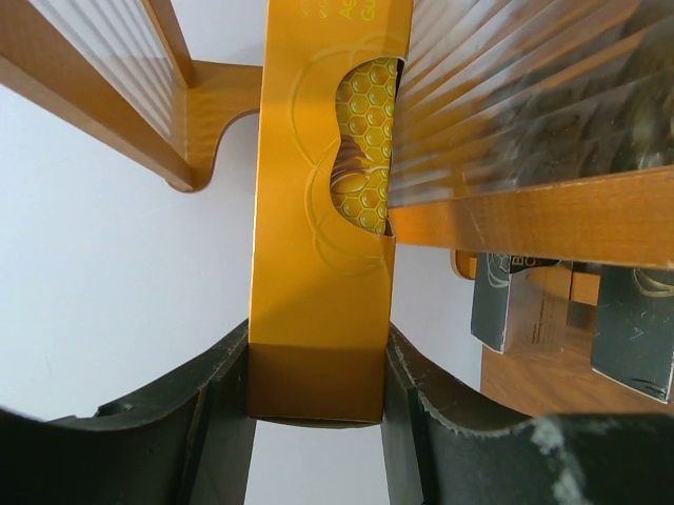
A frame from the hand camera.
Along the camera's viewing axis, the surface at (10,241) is 349 mm out.
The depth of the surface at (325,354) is 117 mm.
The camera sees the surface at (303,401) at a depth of 117 mm.
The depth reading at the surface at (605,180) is 89 mm.
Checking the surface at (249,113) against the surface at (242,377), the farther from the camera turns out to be the surface at (249,113).
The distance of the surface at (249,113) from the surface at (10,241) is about 234 mm.
